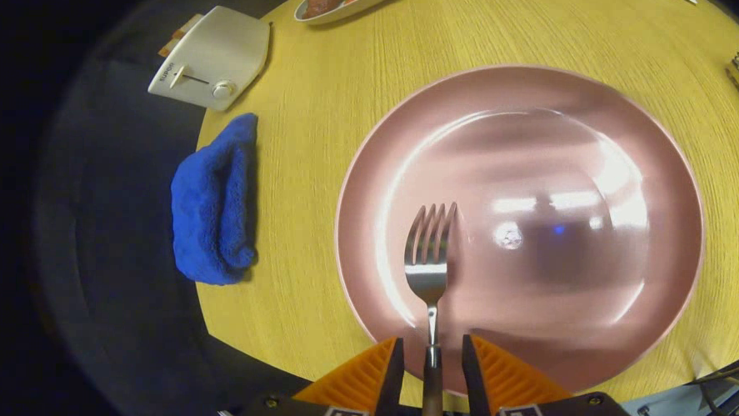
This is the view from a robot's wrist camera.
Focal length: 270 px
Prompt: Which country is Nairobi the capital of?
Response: Nairobi is the capital of Kenya.

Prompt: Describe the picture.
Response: A gripper holds a fork over a pink plate on a yellow wooden table, with a blue cloth and a small white toaster off to the left.

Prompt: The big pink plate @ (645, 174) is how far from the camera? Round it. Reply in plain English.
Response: The big pink plate @ (645, 174) sits about 8 cm away.

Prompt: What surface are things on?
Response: A yellow wooden tabletop

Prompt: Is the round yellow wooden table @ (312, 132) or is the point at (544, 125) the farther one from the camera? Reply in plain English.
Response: The round yellow wooden table @ (312, 132).

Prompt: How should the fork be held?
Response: Firmly by its handle

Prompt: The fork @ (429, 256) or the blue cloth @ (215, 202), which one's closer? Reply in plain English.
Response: The fork sits closer.

